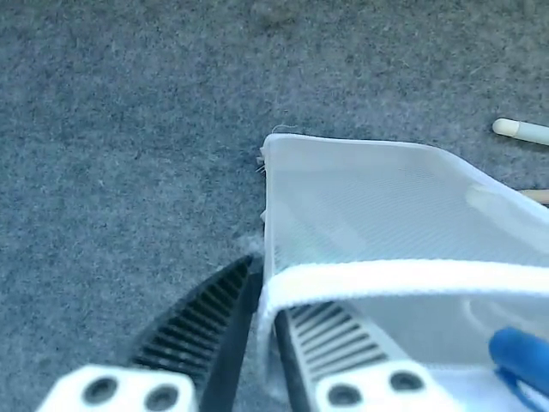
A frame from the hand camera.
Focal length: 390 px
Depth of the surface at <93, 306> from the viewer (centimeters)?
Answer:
Approx. 29.6 centimeters.
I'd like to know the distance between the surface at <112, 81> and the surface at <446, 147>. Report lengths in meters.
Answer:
Approx. 0.273 meters.
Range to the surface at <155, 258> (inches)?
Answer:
Approx. 11.8 inches.
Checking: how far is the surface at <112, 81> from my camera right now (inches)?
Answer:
Approx. 12.7 inches.
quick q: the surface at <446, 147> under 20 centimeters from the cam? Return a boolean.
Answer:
False
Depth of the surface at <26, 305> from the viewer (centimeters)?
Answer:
Approx. 29.8 centimeters.
